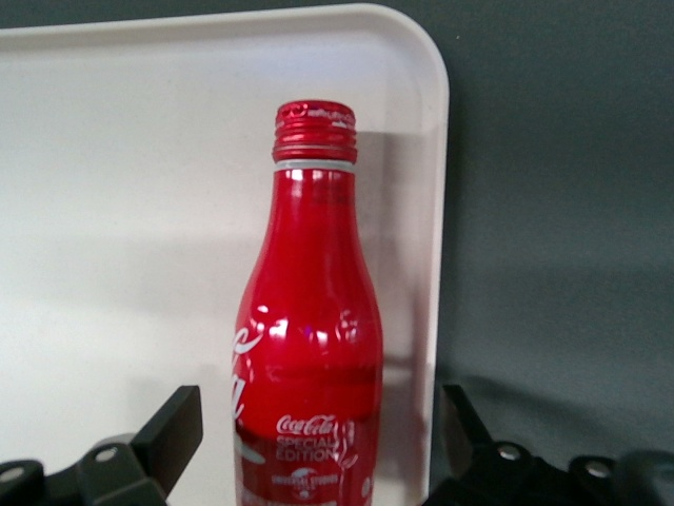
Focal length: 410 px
From this vantage point, how far off is the coke bottle at [308, 348]? -> 0.131 m
Is pixel [616, 293] less than 0.066 m away from where the picture was taken? -> no
is pixel [540, 358] further away than 0.26 m from cam -> no
Pixel [653, 445] and pixel [126, 365]: how much farther off is the second one? -> 0.041 m
